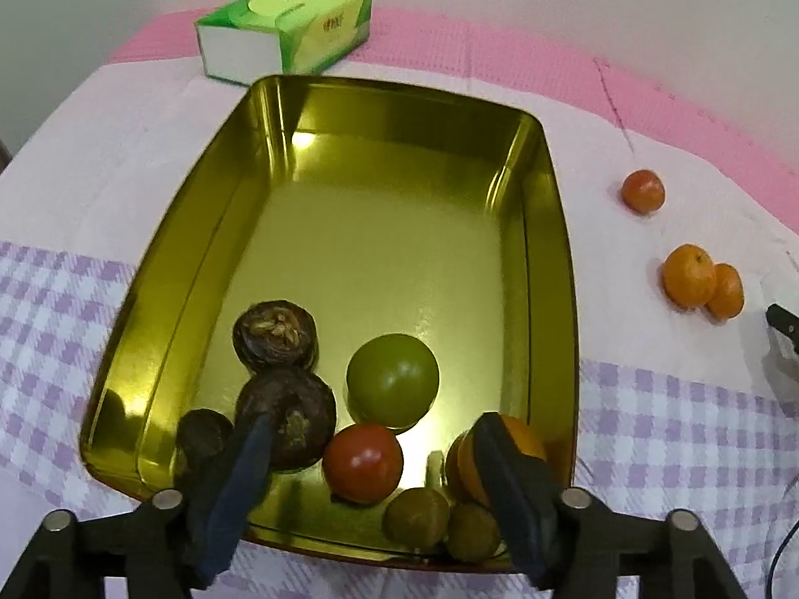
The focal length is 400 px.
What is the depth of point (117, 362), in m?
0.14
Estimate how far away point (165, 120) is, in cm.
26.4
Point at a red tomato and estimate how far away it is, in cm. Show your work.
Location: (363, 453)
Endpoints: (322, 464), (403, 464)
Apparent size = 403 − 322 = 81 px
Real size ≈ 3.0 cm
Depth = focal length × real size ÷ apparent size = 400 × 3.0 ÷ 81 = 14.8 cm
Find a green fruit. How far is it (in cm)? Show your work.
Location: (392, 374)
Endpoints: (381, 424), (404, 334)
Apparent size = √((404 − 381)² + (424 − 334)²) = 93 px
Real size ≈ 3.6 cm
Depth = focal length × real size ÷ apparent size = 400 × 3.6 ÷ 93 = 15.5 cm
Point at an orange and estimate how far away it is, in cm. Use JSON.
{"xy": [689, 274], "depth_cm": 18.9}
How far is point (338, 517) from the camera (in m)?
0.15
